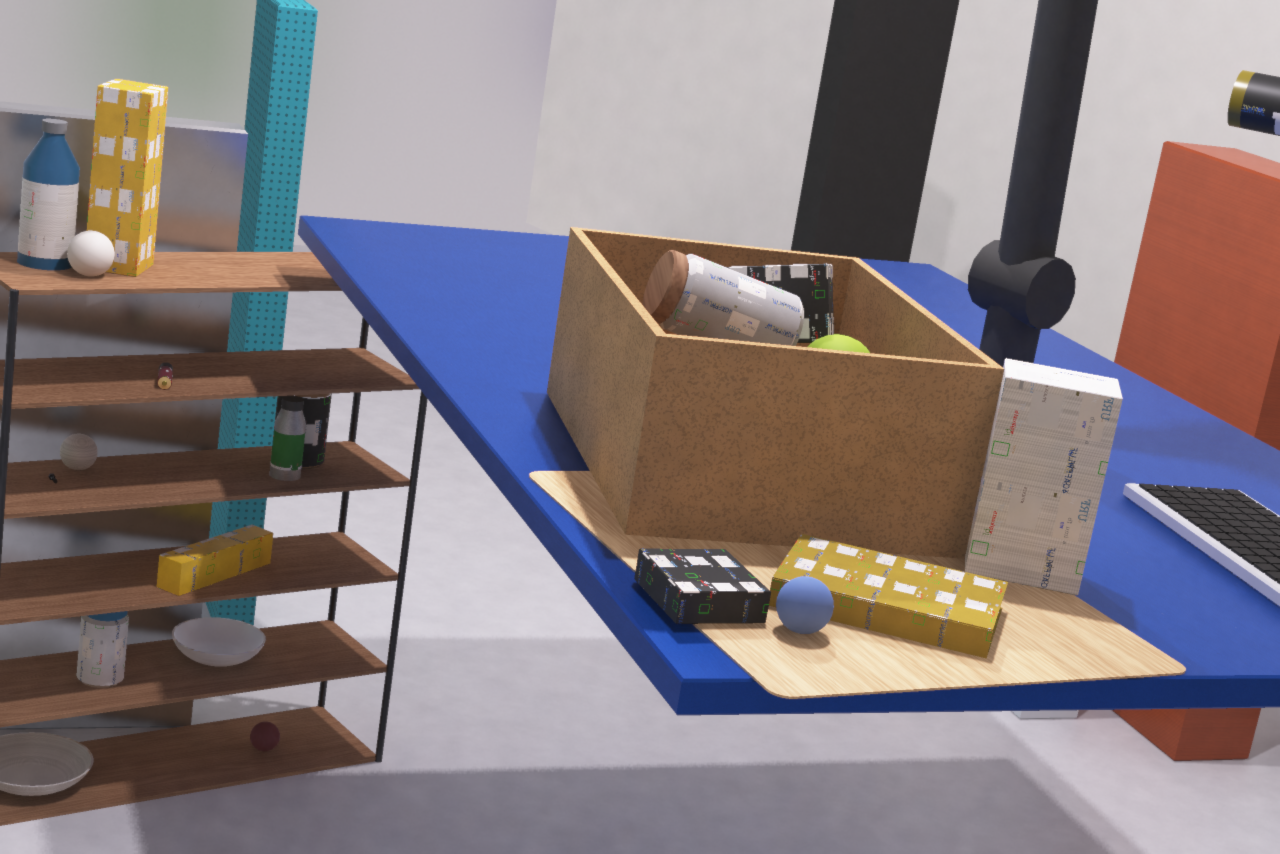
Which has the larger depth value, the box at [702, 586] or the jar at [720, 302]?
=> jar
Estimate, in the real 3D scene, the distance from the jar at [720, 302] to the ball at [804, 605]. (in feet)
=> 1.3
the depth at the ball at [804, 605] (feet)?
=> 4.9
